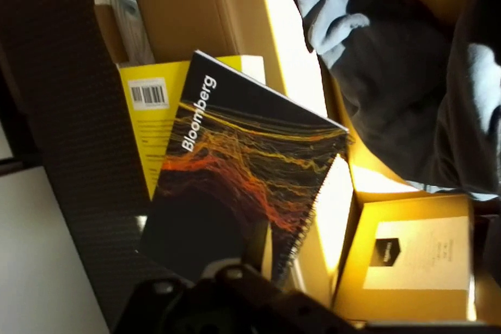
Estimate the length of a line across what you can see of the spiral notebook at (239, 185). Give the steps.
Physical size: about 15.2 cm
Endpoints: (166, 152), (310, 219)
Apparent size = sqrt((310 - 166)^2 + (219 - 152)^2) = 159 px
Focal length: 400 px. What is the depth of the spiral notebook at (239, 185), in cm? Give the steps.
Depth = focal length * physical size / apparent size = 400 * 15.2 / 159 = 38.2 cm
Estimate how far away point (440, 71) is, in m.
0.49
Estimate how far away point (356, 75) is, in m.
0.55
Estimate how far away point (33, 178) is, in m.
1.43
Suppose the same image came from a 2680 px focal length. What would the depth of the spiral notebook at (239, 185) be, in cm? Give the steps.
Depth = focal length * physical size / apparent size = 2680 * 15.2 / 159 = 256.2 cm
